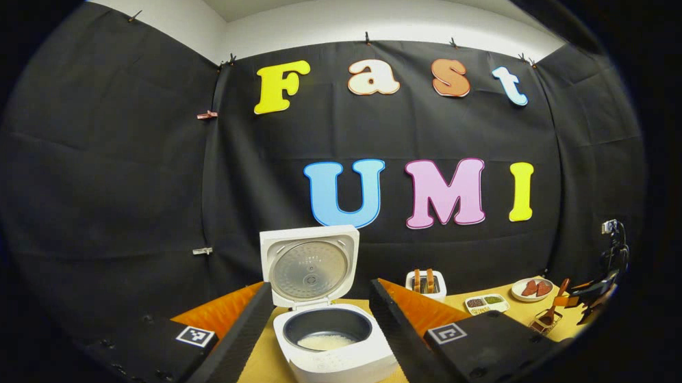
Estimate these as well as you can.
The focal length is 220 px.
i need the depth for the open rice cooker located at (x=331, y=344)
A) 0.81 m
B) 0.44 m
B)
Can you tell how far pixel (x=406, y=214) is from the camera?
A) 1.31 m
B) 0.87 m
B)
Compute the norm of the vector from pixel (x=248, y=57) to the open rice cooker located at (x=331, y=344).
A) 2.69 m
B) 1.51 m
C) 0.47 m
D) 0.84 m
B)
